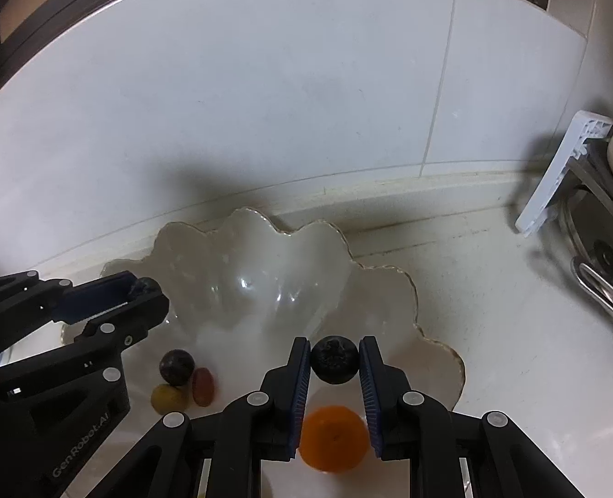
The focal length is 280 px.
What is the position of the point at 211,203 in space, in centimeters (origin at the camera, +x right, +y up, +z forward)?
(-8.3, 4.0, 23.4)

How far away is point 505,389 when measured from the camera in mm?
167

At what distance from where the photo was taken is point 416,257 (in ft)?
0.834

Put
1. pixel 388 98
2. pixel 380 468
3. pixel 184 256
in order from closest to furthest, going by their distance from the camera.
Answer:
pixel 380 468, pixel 388 98, pixel 184 256

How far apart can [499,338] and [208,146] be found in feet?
0.938

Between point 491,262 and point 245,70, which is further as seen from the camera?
point 491,262

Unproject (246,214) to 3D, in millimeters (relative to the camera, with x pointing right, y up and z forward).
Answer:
(-45, 26, 207)

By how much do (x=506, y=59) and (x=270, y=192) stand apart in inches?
9.52

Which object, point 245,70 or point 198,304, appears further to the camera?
point 198,304

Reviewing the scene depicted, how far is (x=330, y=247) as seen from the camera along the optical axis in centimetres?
19.1

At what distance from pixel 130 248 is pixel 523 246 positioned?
0.417 metres

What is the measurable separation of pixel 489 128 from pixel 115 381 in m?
0.322

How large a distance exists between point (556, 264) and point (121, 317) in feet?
1.296

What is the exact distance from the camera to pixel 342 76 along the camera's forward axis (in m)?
0.168

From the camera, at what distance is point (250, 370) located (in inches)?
7.70

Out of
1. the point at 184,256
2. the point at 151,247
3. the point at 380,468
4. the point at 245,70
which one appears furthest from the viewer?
the point at 151,247

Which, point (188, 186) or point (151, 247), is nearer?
point (188, 186)

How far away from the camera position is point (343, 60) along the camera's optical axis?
0.158 m

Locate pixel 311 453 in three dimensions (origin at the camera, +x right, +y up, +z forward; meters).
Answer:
(0.000, -0.120, 0.136)

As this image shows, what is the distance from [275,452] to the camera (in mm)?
61

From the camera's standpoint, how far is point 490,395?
0.549 ft

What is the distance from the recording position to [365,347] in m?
0.105

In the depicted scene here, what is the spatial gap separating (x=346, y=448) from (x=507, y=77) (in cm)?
31.2
